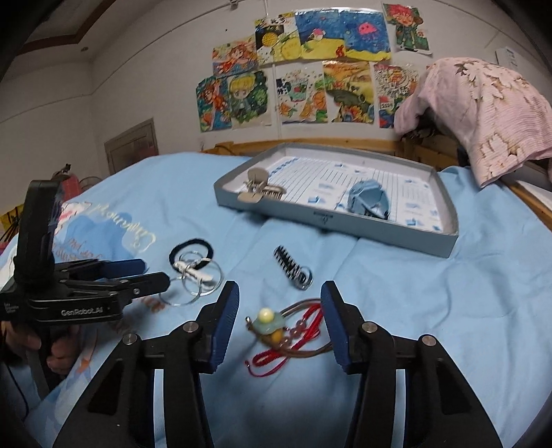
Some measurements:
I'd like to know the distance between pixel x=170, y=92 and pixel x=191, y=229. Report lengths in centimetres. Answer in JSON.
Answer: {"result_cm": 147.6}
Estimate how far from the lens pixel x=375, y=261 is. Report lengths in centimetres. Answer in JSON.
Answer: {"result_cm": 18.9}
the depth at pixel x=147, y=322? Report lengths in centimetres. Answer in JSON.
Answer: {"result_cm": 14.9}
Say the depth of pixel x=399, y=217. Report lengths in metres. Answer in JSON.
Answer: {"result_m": 0.258}
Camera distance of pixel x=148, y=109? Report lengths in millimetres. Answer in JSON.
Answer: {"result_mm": 1257}
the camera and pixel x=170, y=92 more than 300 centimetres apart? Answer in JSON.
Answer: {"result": false}
